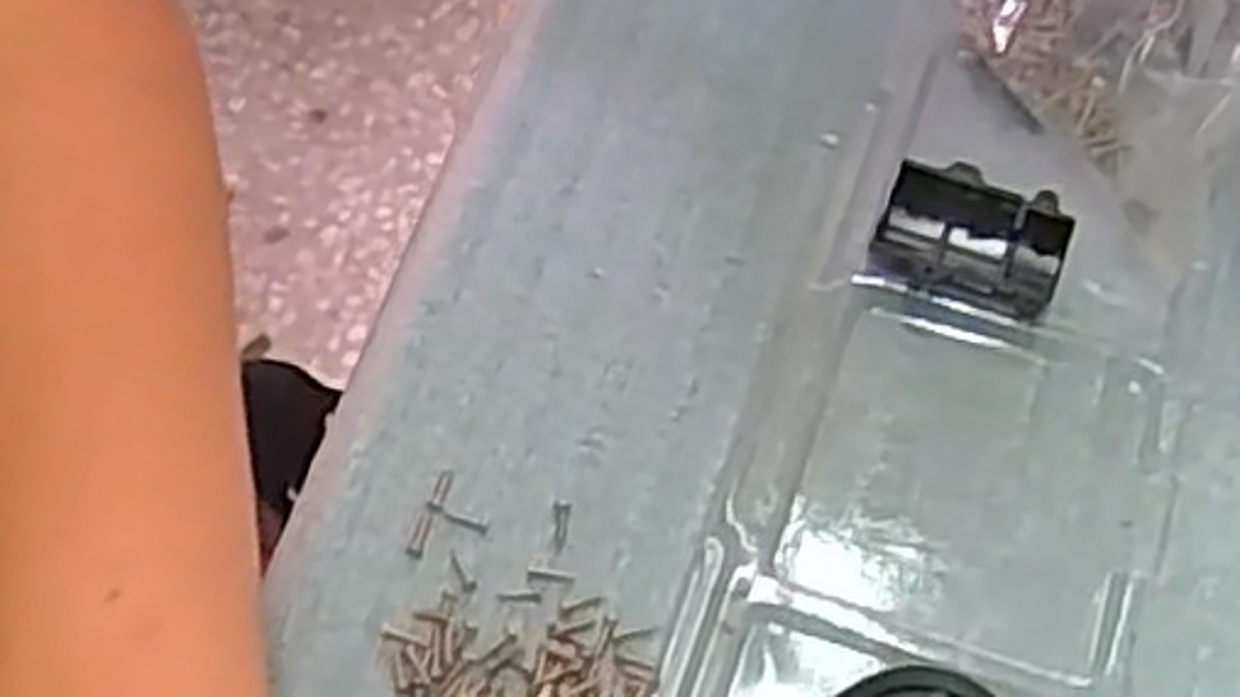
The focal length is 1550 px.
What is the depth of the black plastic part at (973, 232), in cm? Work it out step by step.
Edges: (882, 211), (1063, 269)
Actual span: about 3.9 cm
Span in pixels = sqrt((1063 - 882)^2 + (269 - 211)^2) = 190 px
Distance = focal length * actual span / span in pixels = 1550 * 3.9 / 190 = 31.8 cm
